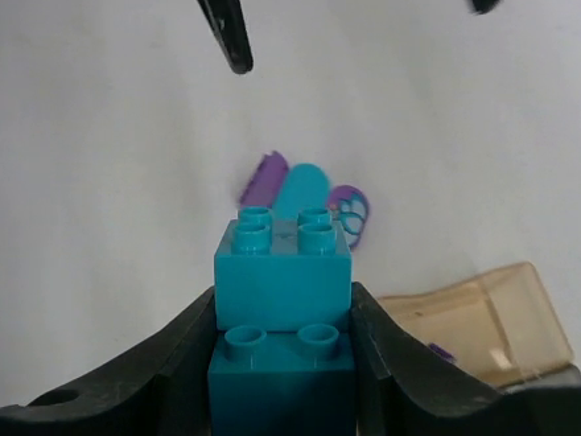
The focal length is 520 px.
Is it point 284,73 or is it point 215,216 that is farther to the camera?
point 284,73

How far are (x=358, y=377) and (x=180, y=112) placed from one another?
414mm

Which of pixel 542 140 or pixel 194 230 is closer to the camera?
pixel 194 230

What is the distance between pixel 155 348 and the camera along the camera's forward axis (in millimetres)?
98

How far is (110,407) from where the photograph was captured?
6.8 centimetres

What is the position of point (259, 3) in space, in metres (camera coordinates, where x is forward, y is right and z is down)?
(0.554, -0.032, -0.226)

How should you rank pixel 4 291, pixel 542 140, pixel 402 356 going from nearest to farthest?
pixel 402 356, pixel 4 291, pixel 542 140

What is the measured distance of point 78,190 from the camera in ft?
1.43

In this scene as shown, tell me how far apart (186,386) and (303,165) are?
13.59 inches

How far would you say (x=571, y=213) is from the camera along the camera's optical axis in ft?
1.65

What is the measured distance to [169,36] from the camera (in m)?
0.52

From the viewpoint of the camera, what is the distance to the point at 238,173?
18.29 inches

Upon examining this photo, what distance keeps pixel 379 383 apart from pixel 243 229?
0.06 meters

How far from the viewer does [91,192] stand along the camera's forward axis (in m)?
0.44

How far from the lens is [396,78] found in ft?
1.77

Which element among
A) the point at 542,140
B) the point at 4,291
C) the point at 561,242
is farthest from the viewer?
the point at 542,140

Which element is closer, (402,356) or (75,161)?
(402,356)

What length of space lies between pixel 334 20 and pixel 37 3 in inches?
11.62

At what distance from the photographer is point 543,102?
55.9cm

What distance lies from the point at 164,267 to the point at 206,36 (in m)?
0.24

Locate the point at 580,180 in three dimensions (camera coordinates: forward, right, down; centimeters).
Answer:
(52.2, 29.6, -3.8)

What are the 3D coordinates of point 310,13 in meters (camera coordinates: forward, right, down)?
(0.559, 0.022, -0.217)

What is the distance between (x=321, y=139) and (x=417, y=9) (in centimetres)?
21.9
